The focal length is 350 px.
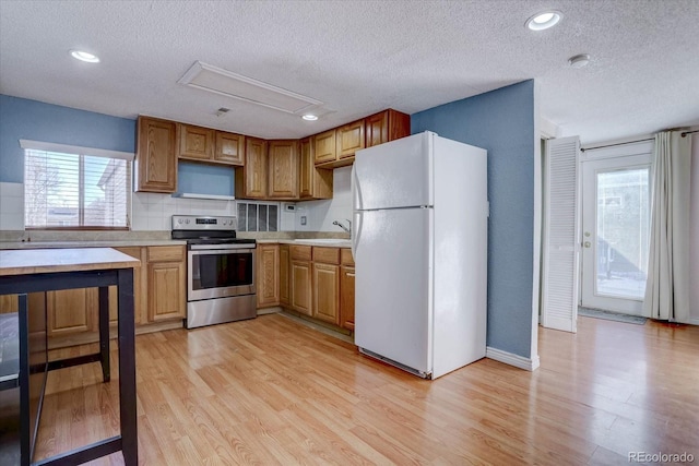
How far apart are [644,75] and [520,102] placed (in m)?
0.89

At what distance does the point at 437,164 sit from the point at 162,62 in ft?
6.62

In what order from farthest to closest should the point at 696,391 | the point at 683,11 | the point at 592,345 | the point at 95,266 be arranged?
the point at 592,345 > the point at 696,391 > the point at 683,11 > the point at 95,266

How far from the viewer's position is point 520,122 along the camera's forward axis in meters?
2.63

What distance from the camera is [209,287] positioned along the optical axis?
369 cm

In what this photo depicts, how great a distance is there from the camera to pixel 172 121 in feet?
12.0

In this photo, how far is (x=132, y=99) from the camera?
3.06 meters

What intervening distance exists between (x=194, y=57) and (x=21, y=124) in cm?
209

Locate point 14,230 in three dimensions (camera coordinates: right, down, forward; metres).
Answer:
(-2.98, -0.02, 3.08)

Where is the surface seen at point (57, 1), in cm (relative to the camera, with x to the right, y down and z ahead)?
(-147, -117, 175)

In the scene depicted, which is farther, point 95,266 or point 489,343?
point 489,343

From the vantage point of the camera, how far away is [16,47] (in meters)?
2.18

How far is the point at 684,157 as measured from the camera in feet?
12.5

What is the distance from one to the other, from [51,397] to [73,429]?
0.51 m

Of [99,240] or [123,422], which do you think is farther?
[99,240]

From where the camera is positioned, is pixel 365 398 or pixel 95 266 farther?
pixel 365 398

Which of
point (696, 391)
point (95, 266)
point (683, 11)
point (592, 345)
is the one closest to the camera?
point (95, 266)

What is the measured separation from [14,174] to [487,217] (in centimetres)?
416

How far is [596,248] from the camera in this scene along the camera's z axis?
450cm

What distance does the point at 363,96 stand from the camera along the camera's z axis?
298cm

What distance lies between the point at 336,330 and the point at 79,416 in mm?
2100

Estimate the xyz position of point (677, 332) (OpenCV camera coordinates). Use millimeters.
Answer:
(3339, 1011, 3527)

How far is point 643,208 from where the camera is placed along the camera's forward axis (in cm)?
419
